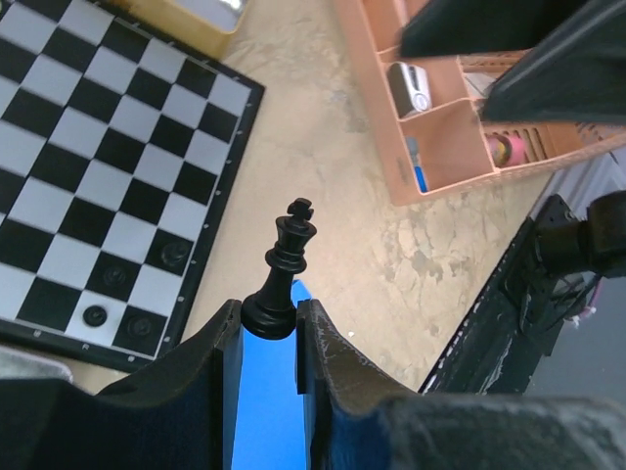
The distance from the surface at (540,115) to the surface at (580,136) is twenty-one inches.
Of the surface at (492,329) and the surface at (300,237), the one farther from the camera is the surface at (492,329).
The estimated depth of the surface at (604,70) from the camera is six inches.
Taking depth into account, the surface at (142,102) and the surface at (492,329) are seventeen inches apart.
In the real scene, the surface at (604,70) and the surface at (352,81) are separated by fourteen inches, point to point.
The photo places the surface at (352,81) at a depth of nineteen inches.
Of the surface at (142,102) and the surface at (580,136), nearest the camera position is the surface at (142,102).
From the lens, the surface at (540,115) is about six inches away.
